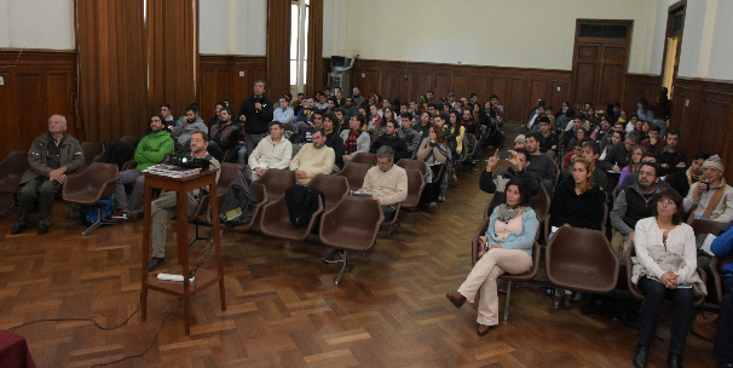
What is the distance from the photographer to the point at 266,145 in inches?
287

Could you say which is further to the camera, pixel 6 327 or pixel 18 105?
pixel 18 105

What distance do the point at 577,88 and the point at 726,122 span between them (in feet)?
31.7

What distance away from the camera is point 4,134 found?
7.45 meters

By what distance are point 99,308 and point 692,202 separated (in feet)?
17.4

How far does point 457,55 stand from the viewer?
17.4 metres

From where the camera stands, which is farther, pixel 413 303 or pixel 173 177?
pixel 413 303

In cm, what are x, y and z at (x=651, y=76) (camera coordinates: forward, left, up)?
(1368, -657, 247)

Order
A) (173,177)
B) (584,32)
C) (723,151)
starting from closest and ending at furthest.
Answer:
1. (173,177)
2. (723,151)
3. (584,32)

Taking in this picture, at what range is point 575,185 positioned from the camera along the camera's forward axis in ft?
17.2

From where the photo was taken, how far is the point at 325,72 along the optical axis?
16875 millimetres

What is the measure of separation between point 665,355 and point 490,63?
13752 millimetres

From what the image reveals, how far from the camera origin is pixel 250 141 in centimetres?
870

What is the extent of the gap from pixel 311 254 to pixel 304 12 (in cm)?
1020

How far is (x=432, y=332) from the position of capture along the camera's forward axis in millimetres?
4398

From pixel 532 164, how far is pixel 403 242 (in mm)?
1713

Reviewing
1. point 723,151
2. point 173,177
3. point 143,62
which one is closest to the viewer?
point 173,177

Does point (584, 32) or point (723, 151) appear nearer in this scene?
point (723, 151)

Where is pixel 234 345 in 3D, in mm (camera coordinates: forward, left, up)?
(4062, 907, -1105)

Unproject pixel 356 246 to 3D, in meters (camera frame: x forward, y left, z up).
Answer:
(5.22, 0.09, -0.55)

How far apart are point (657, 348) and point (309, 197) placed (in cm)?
312

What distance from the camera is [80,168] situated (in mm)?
7039

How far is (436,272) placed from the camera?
554 cm
